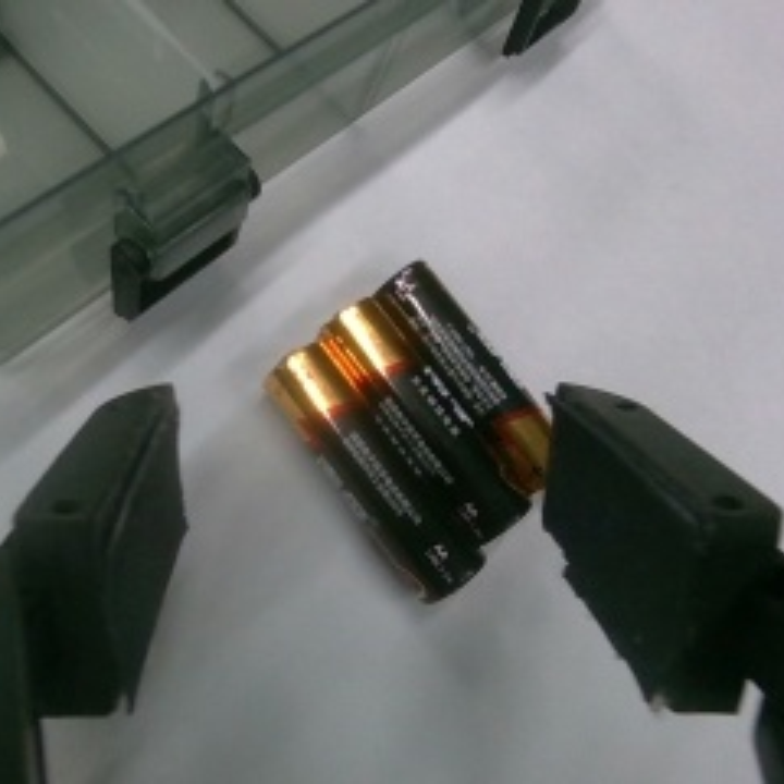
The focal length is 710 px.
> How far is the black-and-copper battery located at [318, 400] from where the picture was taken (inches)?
5.0
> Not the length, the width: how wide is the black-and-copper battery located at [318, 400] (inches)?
0.4
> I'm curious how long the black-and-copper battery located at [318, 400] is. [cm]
5.0
